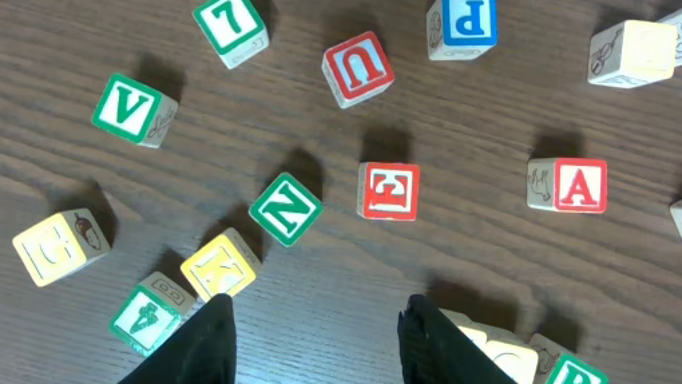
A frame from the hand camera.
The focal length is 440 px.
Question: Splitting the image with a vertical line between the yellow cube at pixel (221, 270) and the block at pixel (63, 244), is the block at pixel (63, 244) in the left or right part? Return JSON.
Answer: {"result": "left"}

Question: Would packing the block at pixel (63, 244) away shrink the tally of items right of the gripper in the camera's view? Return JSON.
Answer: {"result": "no"}

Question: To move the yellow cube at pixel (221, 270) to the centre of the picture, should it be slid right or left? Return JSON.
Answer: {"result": "right"}

